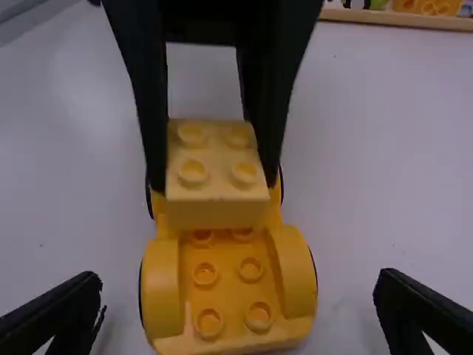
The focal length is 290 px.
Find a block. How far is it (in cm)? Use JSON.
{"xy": [215, 178], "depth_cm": 9.3}
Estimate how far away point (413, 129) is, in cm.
20.0
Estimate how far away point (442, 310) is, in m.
0.07
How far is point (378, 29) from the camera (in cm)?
33.6
